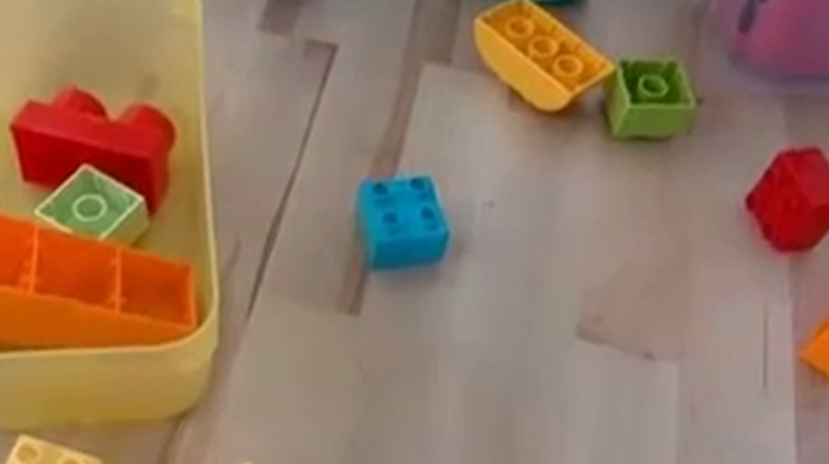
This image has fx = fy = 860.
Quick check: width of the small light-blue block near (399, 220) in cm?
3.8

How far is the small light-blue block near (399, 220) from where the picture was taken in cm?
35.3

